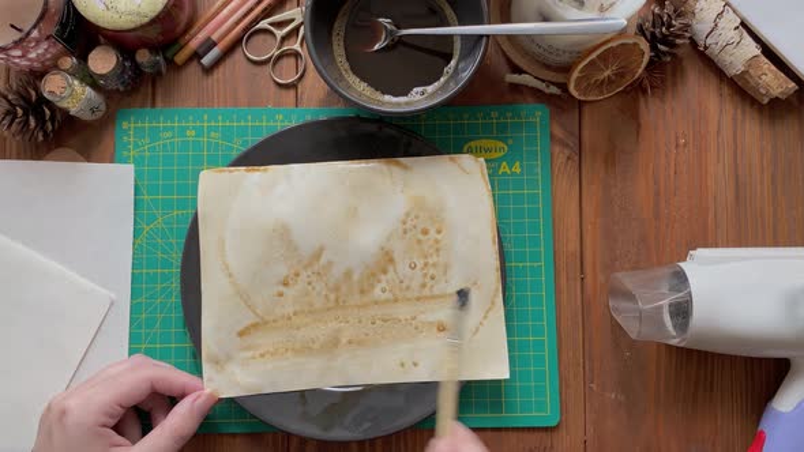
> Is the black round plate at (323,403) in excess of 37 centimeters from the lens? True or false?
True
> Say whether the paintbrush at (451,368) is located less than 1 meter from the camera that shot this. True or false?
True
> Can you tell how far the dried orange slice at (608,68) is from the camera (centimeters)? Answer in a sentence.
The camera is separated from the dried orange slice at (608,68) by 56.0 centimeters.
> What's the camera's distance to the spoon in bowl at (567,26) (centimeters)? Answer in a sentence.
From the viewpoint of this photo, the spoon in bowl at (567,26) is 52.2 centimeters away.
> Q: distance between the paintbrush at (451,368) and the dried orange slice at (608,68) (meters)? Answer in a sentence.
The dried orange slice at (608,68) lies at a distance from the paintbrush at (451,368) of about 0.220 meters.
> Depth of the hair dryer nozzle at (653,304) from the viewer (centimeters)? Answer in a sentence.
From where the picture was taken, the hair dryer nozzle at (653,304) is about 55.7 centimeters away.
